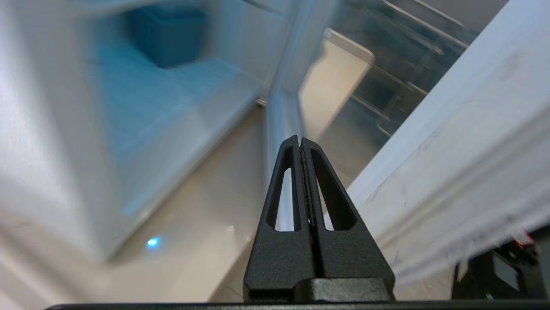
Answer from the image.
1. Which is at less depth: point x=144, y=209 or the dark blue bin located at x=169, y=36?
Point x=144, y=209.
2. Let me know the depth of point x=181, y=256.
Approximately 31.6 centimetres.
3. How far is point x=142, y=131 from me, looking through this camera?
Approximately 34.9 centimetres.
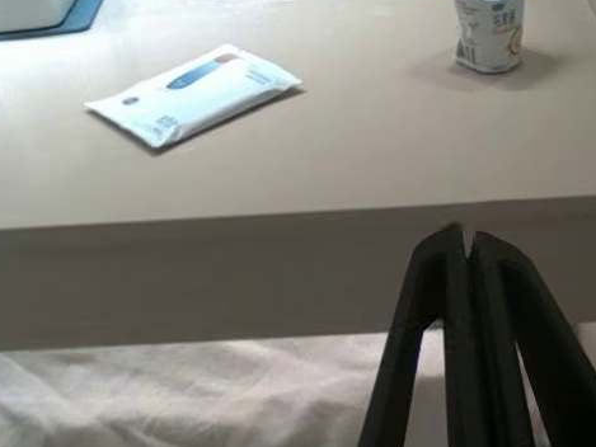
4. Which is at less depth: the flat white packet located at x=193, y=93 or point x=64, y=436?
The flat white packet located at x=193, y=93.
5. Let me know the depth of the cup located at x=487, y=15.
Approximately 56.7 centimetres.
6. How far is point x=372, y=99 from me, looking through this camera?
Approximately 57.8 centimetres.
